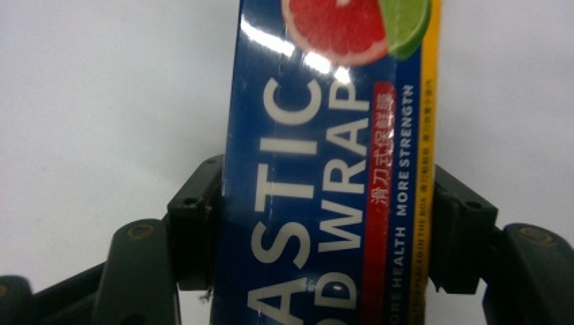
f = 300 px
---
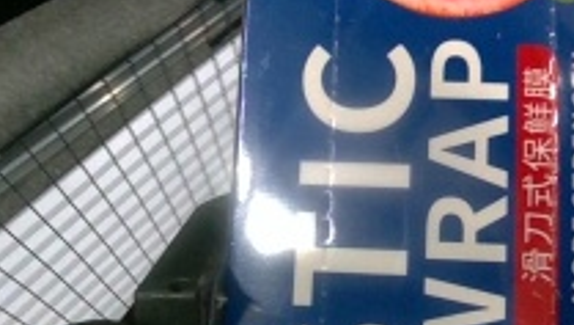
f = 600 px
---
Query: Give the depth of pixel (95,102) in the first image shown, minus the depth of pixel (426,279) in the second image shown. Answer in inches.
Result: 2.5
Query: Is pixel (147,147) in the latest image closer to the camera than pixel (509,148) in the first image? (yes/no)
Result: No.
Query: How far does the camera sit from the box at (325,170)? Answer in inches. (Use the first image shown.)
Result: 2.5
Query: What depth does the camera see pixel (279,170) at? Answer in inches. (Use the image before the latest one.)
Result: 2.5
